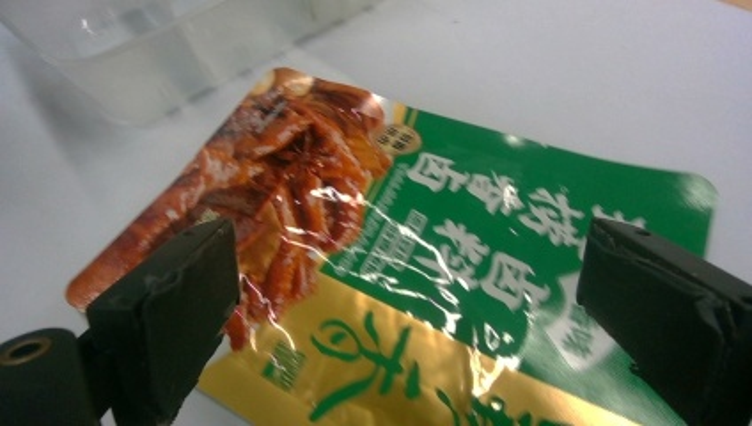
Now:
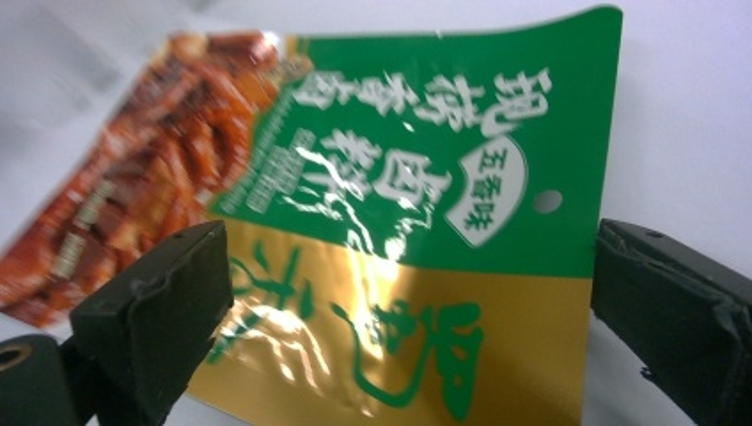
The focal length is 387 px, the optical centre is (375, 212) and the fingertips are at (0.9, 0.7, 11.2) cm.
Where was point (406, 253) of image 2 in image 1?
[508, 355]
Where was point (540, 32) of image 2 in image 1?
[636, 175]
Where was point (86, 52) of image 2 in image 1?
[194, 67]
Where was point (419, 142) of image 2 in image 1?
[523, 250]
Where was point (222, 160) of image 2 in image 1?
[334, 220]
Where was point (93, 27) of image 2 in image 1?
[203, 44]
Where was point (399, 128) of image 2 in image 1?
[506, 231]
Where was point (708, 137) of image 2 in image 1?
out of view
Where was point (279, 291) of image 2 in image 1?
[387, 367]
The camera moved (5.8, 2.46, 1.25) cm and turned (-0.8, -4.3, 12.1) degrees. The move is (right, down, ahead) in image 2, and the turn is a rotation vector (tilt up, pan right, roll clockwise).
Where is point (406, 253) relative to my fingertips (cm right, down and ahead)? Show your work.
Same point in image 1: (508, 355)
Lens distortion: small
Corrected for the turn = (508, 355) rotated by (0.8, 4.3, -12.1) degrees = (568, 318)
Parallax in x = 568 - 406 = 162 px
Pixels from centre = 568 - 375 = 193 px
Depth = (focal length × move right - pixels from centre × move ahead) / parallax = (387 × 5.8 - 193 × 1.25) / 162 = (2244.6 - 241.25) / 162 = 2003.35 / 162 = 12.4 cm
Right of the camera = (x - centre x) × depth / focal length = (406 - 375) × 12.4 / 387 = 1.0 cm
Down from the camera = (y - centre y) × depth / focal length = (253 - 212) × 12.4 / 387 = 1.3 cm
Offset = (right, down, depth) - fingertips = (1.0, 1.3, 12.4) - (0.9, 0.7, 11.2) = (0.1, 0.6, 1.2) cm
Between the fingers? maybe
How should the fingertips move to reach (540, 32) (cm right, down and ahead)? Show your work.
Same point in image 1: (636, 175)
Lens distortion: small
Corrected for the turn = (636, 175) rotated by (0.8, 4.3, -12.1) degrees = (666, 107)
Parallax in x = 666 - 540 = 126 px
Pixels from centre = 666 - 375 = 291 px
Depth = (focal length × move right - pixels from centre × move ahead) / parallax = (387 × 5.8 - 291 × 1.25) / 126 = (2244.6 - 363.75) / 126 = 1880.85 / 126 = 14.9 cm
Right of the camera = (x - centre x) × depth / focal length = (540 - 375) × 14.9 / 387 = 6.4 cm
Down from the camera = (y - centre y) × depth / focal length = (32 - 212) × 14.9 / 387 = -6.9 cm
Offset = (right, down, depth) - fingertips = (6.4, -6.9, 14.9) - (0.9, 0.7, 11.2) = (5.5, -7.6, 3.7) cm
Between the fingers? no
